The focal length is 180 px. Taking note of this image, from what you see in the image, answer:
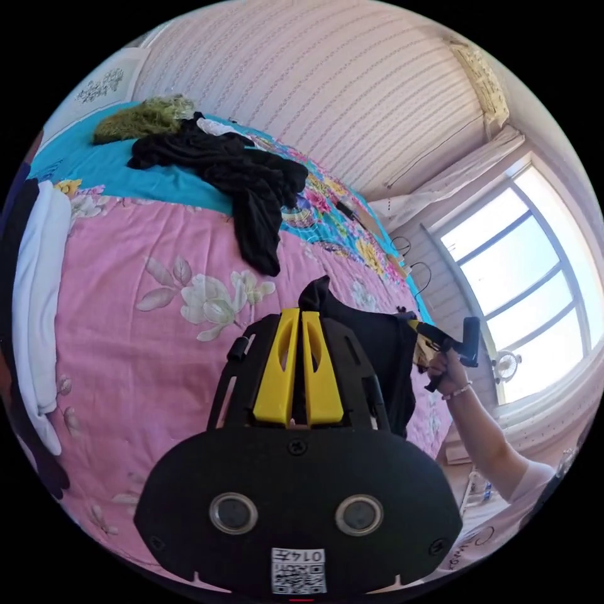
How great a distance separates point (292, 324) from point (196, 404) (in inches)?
6.98

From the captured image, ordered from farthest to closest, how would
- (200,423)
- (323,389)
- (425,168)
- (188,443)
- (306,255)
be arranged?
(425,168)
(306,255)
(200,423)
(323,389)
(188,443)

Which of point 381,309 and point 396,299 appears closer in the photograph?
point 381,309

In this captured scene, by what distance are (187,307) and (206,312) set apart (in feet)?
0.093

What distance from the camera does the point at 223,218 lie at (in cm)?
32.9

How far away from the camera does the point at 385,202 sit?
1505mm

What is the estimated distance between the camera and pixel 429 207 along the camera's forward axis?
1504mm

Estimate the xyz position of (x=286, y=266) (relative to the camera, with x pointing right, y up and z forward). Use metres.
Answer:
(-0.042, 0.092, 0.382)

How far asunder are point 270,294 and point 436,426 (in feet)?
2.865

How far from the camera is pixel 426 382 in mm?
633

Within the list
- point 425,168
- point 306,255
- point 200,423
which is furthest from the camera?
point 425,168

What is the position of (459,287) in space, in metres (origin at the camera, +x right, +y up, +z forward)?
(1.510, 0.198, 1.332)

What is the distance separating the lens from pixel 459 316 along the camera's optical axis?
4.291ft

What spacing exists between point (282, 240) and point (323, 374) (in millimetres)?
397

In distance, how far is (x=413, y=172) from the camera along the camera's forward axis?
135.0 cm

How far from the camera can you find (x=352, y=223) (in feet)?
2.842

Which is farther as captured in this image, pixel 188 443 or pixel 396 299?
pixel 396 299

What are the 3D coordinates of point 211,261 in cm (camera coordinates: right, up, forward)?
(-16.0, 7.9, 27.0)

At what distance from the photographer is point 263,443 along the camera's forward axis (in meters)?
0.046

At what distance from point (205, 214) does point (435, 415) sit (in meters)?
1.065

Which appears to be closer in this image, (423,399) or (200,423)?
(200,423)

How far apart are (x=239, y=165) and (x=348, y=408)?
22.14 inches

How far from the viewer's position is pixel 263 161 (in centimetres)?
45.7
